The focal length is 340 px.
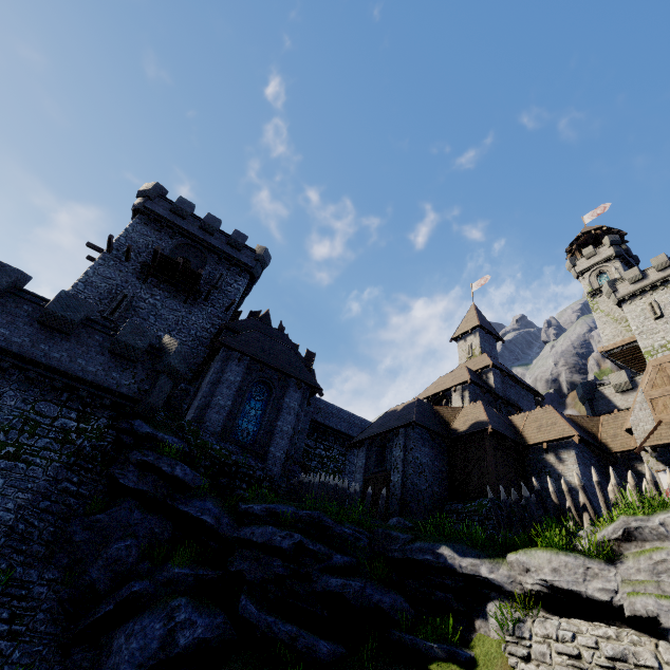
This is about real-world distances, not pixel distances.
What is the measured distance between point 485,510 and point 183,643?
1378 cm

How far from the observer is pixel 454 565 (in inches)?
436

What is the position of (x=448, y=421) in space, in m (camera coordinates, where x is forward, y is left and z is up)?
(23.35, -7.80, -5.94)

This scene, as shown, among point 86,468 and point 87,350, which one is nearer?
point 86,468

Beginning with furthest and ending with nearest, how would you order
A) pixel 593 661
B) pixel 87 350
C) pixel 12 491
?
pixel 87 350, pixel 12 491, pixel 593 661

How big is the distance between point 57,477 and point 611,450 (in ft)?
89.3

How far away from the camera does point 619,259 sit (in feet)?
150

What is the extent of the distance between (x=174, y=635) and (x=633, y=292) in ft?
166

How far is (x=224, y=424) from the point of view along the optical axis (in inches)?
701

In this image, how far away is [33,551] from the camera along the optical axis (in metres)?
12.1

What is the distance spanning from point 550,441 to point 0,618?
24.6 meters

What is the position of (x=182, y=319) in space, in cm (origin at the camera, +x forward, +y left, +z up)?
(2507, 1138, 113)

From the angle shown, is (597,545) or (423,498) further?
(423,498)

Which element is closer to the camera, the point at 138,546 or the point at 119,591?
the point at 119,591

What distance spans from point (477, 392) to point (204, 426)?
20.5m

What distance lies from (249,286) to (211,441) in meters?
18.6

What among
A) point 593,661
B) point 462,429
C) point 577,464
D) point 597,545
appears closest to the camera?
point 593,661

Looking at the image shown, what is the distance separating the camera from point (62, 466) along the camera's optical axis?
1373cm

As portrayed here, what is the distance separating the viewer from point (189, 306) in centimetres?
2582

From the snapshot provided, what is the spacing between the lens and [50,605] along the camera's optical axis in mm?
11547

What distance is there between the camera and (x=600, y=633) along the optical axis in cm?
813

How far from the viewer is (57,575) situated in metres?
12.0

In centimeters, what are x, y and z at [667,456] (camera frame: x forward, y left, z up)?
(1503, -1468, -535)
